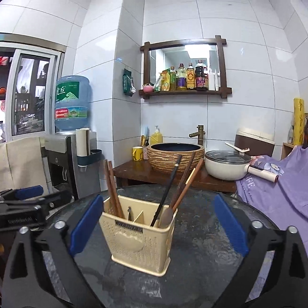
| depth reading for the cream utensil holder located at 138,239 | 219 millimetres. |
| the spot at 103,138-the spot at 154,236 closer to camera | The spot at 154,236. |
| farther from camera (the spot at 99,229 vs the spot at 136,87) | The spot at 136,87. |
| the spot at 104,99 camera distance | 942 millimetres. |
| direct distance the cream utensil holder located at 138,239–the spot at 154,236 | 36 millimetres. |
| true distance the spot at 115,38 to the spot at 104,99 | 497 millimetres. |
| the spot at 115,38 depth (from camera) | 814 millimetres. |
